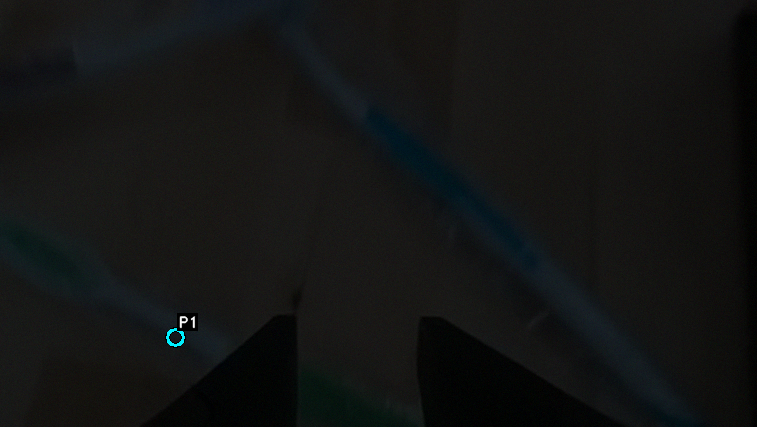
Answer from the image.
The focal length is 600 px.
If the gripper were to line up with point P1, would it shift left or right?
left
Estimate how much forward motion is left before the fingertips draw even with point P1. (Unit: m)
0.03
